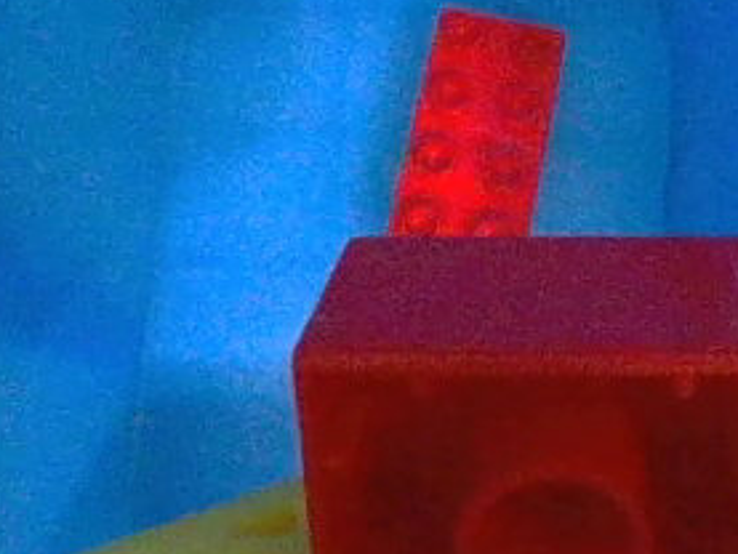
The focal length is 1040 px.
Where along the depth axis is the slim red brick near <478, 126>, counting from the camera? -> 23.6 cm
Is the square red brick near <544, 422> more than 10 cm from where the picture was taken? Write 1 for yes and 0 for no. -> 0
Taking depth into account, what's the distance between the square red brick near <544, 422> and the slim red brick near <478, 126>? -> 18.2 cm
What's the additional depth of the spot at pixel <456, 38> compared with the spot at pixel <555, 302>? -> 17.7 cm
Now determine: the spot at pixel <259, 502> or the spot at pixel <3, 94>, which is farther from the camera? -> the spot at pixel <3, 94>
What is the depth value of the spot at pixel <217, 344>? -> 26.1 cm
Camera-to-spot at pixel <206, 43> range? -> 27.5 cm
